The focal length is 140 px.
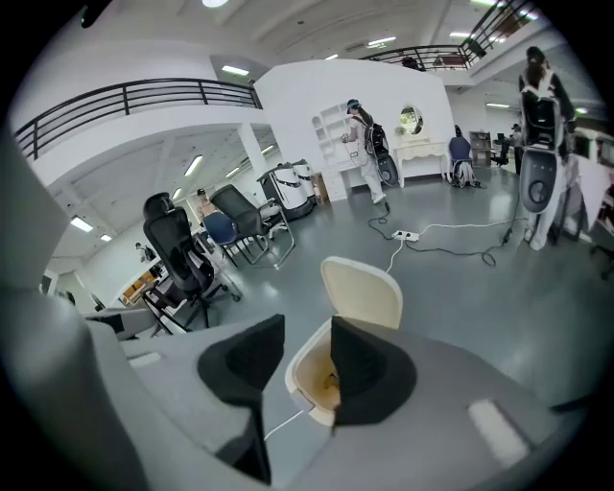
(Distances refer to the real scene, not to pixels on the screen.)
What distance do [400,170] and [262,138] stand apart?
5001mm

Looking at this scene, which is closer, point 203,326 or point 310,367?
point 310,367

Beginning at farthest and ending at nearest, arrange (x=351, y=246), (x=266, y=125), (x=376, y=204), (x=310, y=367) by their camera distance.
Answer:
(x=266, y=125)
(x=376, y=204)
(x=351, y=246)
(x=310, y=367)

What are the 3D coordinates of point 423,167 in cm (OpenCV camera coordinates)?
(249.2, -167.1, 237.4)

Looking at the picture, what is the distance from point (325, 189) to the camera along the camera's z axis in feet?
10.396

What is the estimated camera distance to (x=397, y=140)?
228.3 cm

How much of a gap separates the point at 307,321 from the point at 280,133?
13.532 ft

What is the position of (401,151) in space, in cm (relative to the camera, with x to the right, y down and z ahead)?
(175.5, -175.4, 212.3)

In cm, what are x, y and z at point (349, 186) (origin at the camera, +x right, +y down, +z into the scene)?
(103.2, -142.1, 327.1)

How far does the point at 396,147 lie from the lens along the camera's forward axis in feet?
7.777

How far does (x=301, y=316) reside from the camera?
0.944 metres

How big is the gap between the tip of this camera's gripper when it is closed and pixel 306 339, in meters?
0.852

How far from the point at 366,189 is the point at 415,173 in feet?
3.893

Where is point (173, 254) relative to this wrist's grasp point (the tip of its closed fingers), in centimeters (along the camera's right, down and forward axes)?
(-100.0, 1.6, 75.5)

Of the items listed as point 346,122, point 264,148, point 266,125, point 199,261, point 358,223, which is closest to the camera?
point 199,261

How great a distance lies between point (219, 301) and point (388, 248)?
182.1cm

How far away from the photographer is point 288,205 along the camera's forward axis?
2.789 metres

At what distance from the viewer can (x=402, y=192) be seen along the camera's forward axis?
7.368ft

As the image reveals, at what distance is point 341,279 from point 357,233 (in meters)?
1.432

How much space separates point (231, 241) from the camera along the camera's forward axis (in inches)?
67.23

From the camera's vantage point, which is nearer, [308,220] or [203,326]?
[203,326]

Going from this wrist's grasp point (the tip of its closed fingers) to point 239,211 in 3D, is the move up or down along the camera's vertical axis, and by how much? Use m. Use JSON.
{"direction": "up", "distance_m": 0.419}

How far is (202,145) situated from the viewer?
9.502 ft

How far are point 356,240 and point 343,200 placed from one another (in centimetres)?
166.4

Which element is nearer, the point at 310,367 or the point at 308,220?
the point at 310,367

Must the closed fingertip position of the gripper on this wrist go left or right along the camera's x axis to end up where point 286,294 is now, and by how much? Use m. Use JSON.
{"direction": "left", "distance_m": 0.167}

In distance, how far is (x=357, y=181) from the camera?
3268 mm
